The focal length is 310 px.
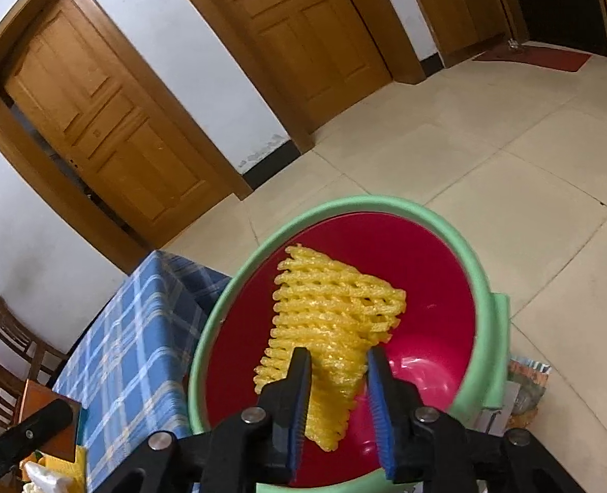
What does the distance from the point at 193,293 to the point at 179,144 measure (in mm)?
1555

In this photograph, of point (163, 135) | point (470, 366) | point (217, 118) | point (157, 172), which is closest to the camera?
point (470, 366)

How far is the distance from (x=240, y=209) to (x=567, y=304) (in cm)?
161.1

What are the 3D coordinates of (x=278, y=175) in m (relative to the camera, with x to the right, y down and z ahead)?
(-0.149, -0.411, 1.779)

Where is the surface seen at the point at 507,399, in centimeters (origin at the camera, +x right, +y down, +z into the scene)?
(24.2, 18.0, 28.1)

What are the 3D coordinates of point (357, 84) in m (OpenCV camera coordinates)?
(0.338, -1.110, 1.900)

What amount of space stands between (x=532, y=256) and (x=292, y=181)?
4.051 ft

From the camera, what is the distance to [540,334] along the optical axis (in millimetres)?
520

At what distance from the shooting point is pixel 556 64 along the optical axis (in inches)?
45.41

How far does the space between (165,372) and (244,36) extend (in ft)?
5.913

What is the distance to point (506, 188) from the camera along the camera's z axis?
0.842 m

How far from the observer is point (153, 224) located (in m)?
2.025

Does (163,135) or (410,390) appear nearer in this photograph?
(410,390)

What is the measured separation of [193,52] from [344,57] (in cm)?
97.3

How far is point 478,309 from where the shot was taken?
15.4cm

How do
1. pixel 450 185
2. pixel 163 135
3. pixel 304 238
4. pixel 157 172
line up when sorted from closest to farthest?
pixel 304 238
pixel 450 185
pixel 163 135
pixel 157 172

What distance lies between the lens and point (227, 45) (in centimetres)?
135.7

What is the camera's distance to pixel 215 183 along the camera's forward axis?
1.941 meters

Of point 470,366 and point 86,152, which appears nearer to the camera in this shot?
point 470,366

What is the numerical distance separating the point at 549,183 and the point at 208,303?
3.335 ft

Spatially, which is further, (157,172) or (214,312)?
(157,172)

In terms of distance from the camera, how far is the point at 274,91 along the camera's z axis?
157.1cm

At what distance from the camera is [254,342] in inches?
12.00
